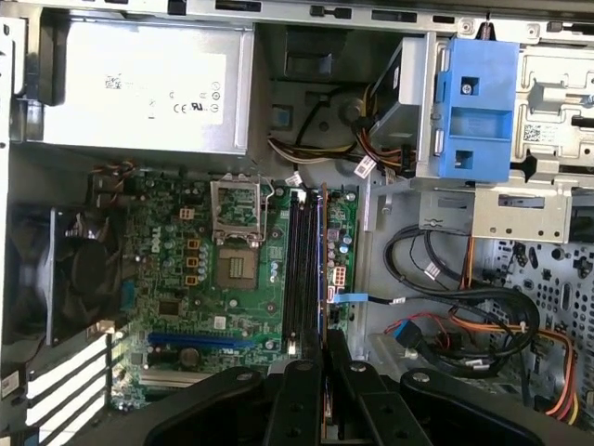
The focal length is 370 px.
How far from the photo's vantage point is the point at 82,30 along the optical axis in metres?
0.224

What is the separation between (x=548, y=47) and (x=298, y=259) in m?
0.254

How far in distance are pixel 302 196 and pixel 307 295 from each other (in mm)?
100

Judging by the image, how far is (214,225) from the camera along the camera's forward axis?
1.192 feet

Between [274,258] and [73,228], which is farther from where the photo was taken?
[274,258]

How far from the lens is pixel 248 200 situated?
36.1cm

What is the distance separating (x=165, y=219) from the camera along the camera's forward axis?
371 mm

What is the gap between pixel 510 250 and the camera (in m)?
0.358

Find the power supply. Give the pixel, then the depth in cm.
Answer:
(139, 88), 22.6 cm

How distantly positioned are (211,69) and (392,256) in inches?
10.11

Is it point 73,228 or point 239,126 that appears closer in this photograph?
point 239,126

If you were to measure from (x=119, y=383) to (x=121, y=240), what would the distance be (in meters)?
0.166

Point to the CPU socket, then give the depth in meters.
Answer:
(238,268), 0.372 meters

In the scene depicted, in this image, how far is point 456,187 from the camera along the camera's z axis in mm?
242

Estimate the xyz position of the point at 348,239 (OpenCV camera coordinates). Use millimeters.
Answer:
(50, 12, 365)

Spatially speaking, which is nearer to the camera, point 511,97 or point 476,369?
point 511,97

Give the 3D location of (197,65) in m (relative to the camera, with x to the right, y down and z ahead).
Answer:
(-0.062, -0.100, 0.225)

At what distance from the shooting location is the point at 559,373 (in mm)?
272

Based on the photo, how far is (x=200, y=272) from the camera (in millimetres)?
366
